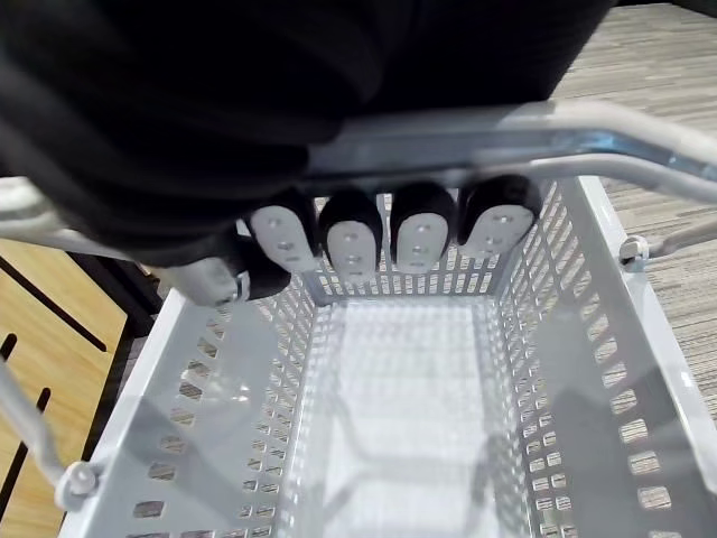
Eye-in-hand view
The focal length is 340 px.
depth from camera for point (589, 415)
Use cm. A rough figure will do.
Answer: 18 cm
Less than 3 cm between the lens and point (292, 209)?
Answer: nope
Distance of point (194, 491) from the lens in cm? A rough figure will do.
Answer: 19 cm
Work out how far point (363, 311) is from point (589, 415). Use cm. A rough figure will do.
Answer: 25 cm
Point (187, 321) — depth in cm? A rough figure will do.
Answer: 21 cm
